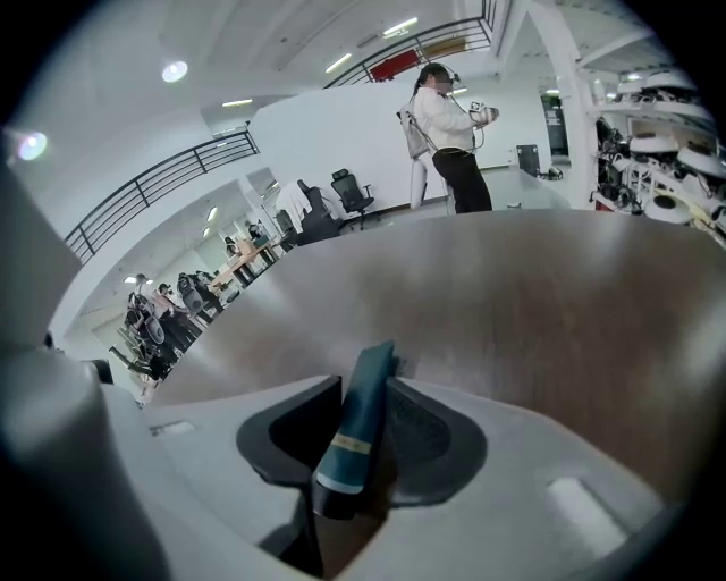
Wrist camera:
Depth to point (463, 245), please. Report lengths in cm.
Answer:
19.5
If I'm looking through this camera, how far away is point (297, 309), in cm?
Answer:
23.9
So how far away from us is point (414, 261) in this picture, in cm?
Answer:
21.2
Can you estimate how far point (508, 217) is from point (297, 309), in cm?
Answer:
34.7
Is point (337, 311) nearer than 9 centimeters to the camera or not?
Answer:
nope
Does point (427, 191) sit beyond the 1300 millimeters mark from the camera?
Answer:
yep
